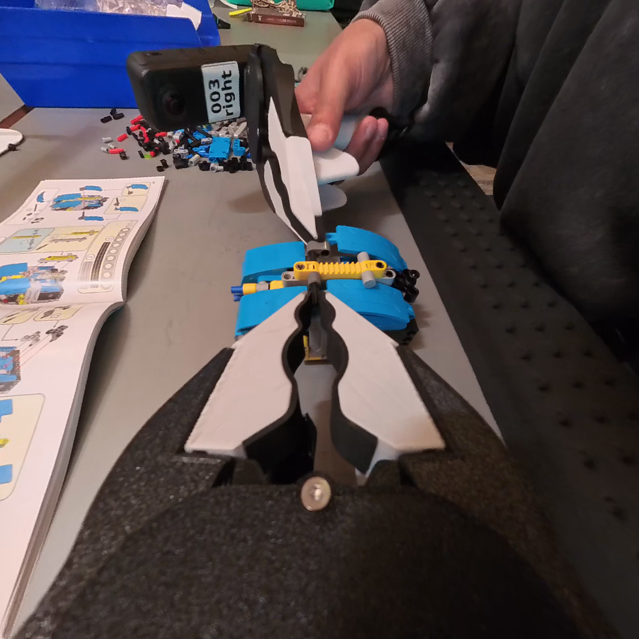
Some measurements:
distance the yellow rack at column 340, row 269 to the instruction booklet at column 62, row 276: 21.6 cm
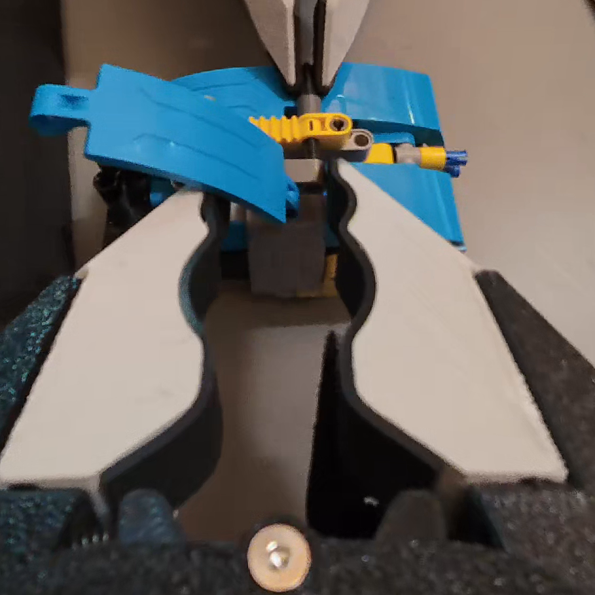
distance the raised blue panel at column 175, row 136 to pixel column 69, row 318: 4.7 cm
